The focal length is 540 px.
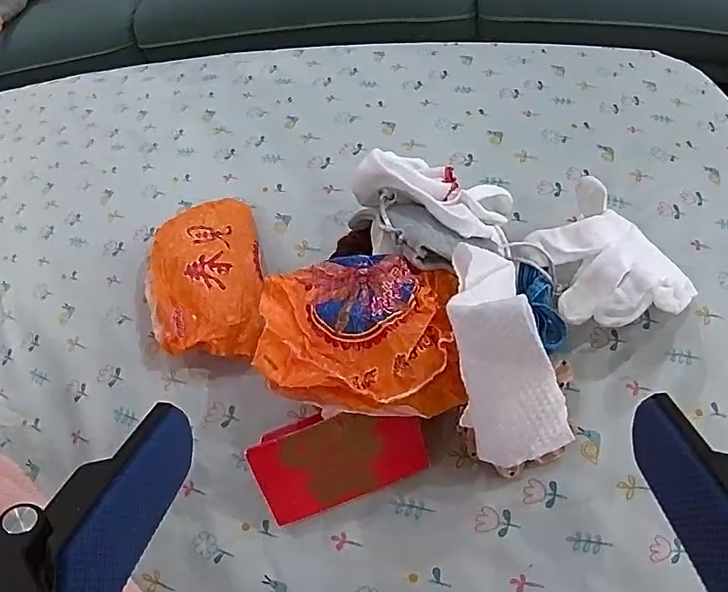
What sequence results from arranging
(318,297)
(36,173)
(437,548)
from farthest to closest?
1. (36,173)
2. (318,297)
3. (437,548)

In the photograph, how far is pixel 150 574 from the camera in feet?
0.89

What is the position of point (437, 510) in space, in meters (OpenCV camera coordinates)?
(0.038, 0.117, 0.276)

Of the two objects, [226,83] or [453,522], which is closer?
[453,522]

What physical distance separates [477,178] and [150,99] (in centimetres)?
39.9

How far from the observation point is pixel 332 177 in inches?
17.43

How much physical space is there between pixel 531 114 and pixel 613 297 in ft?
0.75

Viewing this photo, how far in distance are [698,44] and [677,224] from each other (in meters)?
0.69

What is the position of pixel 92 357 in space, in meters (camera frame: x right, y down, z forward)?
(-0.202, 0.049, 0.367)

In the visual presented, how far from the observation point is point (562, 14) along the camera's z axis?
79.9 cm

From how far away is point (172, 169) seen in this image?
1.586 ft

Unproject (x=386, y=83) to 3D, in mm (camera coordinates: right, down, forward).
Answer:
(20, -214, 518)

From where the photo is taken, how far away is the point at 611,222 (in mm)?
329

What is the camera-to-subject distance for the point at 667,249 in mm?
347

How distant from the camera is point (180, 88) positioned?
1.883 ft

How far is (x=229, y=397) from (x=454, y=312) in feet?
0.56

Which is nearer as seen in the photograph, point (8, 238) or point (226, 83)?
point (8, 238)

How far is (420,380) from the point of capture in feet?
0.84

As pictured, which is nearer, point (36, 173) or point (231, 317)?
point (231, 317)

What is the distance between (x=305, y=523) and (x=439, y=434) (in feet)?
0.30

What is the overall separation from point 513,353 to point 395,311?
0.07m

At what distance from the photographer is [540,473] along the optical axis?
27.8 cm

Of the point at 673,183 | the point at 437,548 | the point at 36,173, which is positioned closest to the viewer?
the point at 437,548
